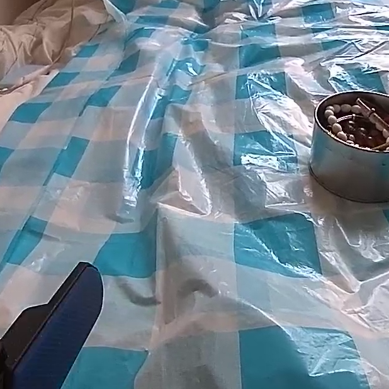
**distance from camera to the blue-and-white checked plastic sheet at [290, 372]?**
About 15.9 cm from the camera.

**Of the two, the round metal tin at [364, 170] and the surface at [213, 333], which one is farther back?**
I think the round metal tin at [364, 170].

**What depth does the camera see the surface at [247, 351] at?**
The depth is 17.4 cm.

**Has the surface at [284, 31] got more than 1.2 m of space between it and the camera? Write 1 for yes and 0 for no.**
0

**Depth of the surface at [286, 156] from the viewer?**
I'd say 32.6 cm.

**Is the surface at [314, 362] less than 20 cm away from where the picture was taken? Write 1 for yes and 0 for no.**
1

